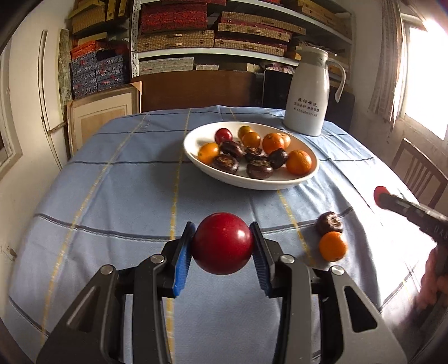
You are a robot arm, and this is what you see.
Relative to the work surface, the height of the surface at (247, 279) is 0.0 centimeters.
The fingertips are 6.0 centimeters off the work surface.
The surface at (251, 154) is 2.6 centimeters above the work surface.
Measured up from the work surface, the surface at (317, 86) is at 16.1 centimeters.
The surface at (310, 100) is 11.1 centimeters above the work surface.
